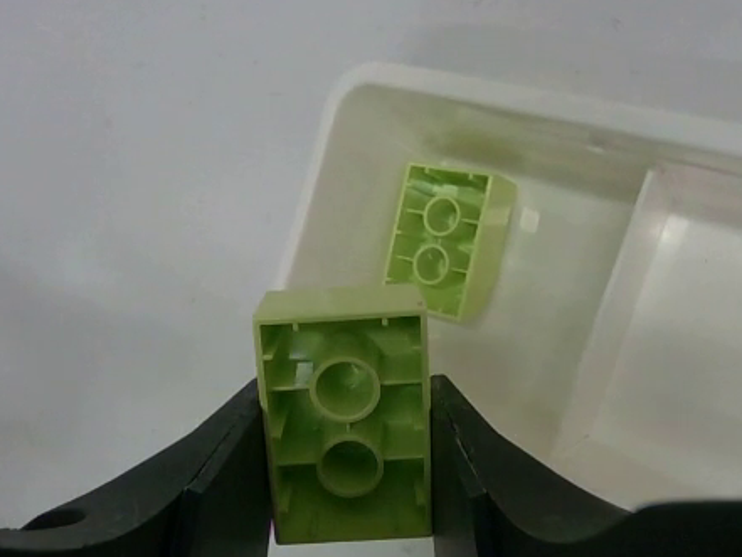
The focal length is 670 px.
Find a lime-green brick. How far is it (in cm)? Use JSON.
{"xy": [450, 233], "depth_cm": 21.2}
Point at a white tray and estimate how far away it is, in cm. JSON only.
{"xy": [694, 332], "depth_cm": 19.4}
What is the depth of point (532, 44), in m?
0.227
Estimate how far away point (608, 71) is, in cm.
21.3
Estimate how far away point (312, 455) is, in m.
0.124
